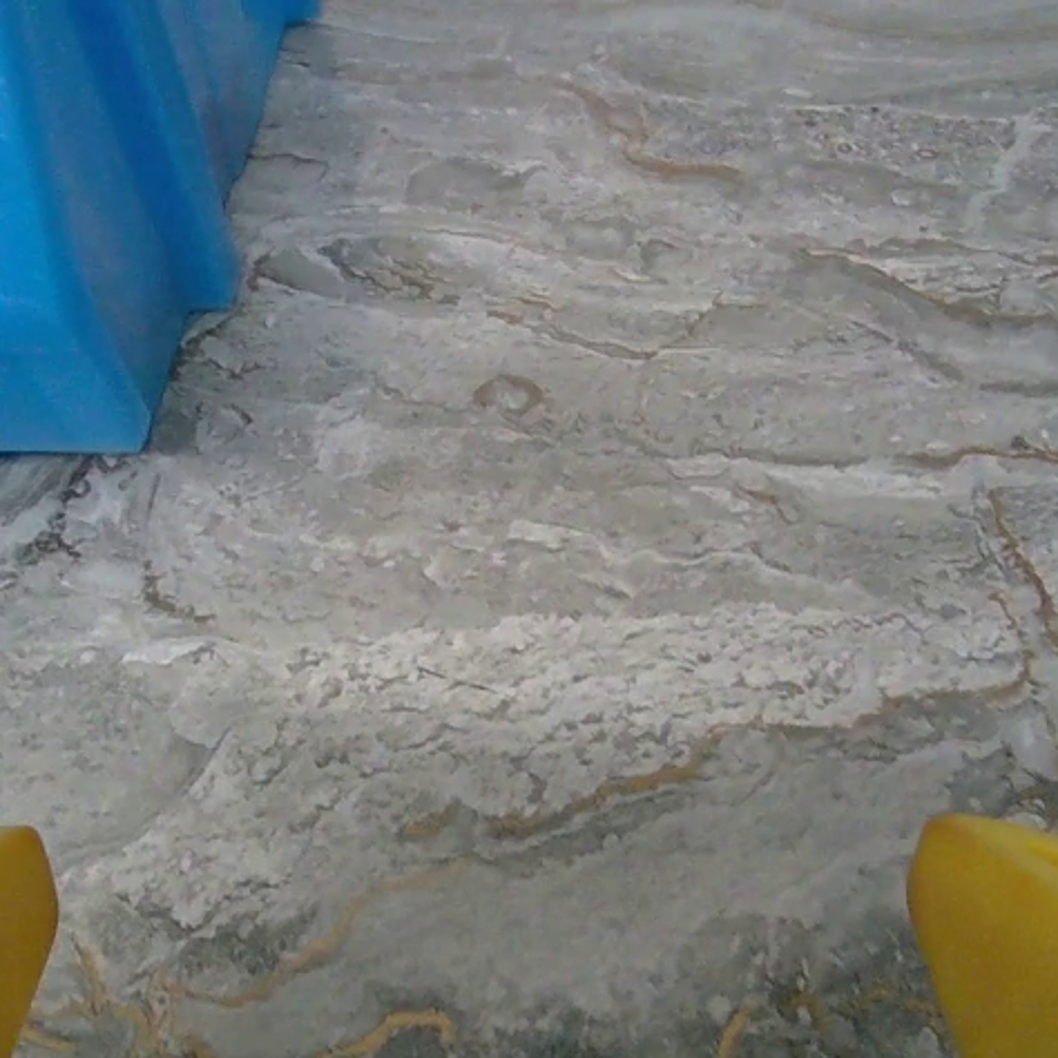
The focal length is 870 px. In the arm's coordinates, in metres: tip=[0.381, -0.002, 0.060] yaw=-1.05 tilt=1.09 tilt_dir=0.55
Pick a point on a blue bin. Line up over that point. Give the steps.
Blue bin: pixel (97, 123)
Spot straight below the gripper: (498, 950)
Offset right in the picture ≈ -0.062 m
Offset up in the picture ≈ 0.115 m
Picture right, in the arm's axes = (cos(yaw), sin(yaw)) = (cos(-1.05), sin(-1.05)) = (0.498, -0.867)
Picture up, in the arm's axes = (-sin(yaw), cos(yaw)) = (0.867, 0.498)
Move = offset right × picture right + offset up × picture up = -0.062 × (0.498, -0.867) + 0.115 × (0.867, 0.498) = (0.069, 0.111) m
Target = tip + move = (0.381, -0.002) + (0.069, 0.111) = (0.450, 0.109) m
Distance to move = √(0.069² + 0.111²) = 0.131 m
Lined up before the move (within 0.02 m)? 0.131 ≥ 0.02, so no
